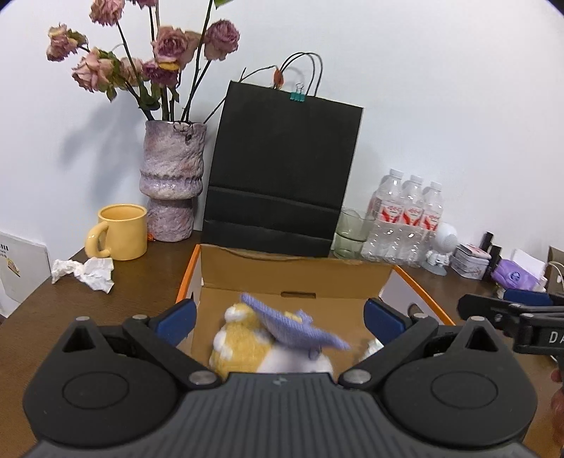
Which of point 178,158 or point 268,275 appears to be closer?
point 268,275

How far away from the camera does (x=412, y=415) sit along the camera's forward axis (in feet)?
0.135

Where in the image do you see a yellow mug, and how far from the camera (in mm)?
(122, 233), 384 mm

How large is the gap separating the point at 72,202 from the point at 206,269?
1.729 ft

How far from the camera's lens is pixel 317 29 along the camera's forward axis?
452mm

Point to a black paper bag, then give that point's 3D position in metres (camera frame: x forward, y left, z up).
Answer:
(282, 169), at (0.466, -0.003, 0.120)

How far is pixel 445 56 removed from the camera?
0.468 metres

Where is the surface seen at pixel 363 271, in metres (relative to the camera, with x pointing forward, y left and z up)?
(0.419, -0.136, -0.058)

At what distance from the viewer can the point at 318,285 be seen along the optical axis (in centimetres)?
41.7

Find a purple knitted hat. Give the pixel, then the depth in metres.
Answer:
[289, 329], 0.199 metres

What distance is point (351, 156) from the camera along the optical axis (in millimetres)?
456

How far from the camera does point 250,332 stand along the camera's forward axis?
0.239 metres

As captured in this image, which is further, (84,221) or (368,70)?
(84,221)

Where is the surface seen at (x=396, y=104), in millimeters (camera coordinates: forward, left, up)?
(525, -275, 312)

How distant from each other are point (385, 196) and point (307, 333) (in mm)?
467

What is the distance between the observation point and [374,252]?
0.624 meters

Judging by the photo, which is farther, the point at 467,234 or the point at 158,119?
the point at 467,234

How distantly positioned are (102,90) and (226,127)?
23.8 centimetres

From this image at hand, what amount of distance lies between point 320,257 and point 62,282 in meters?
0.475

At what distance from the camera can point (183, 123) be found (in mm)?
416
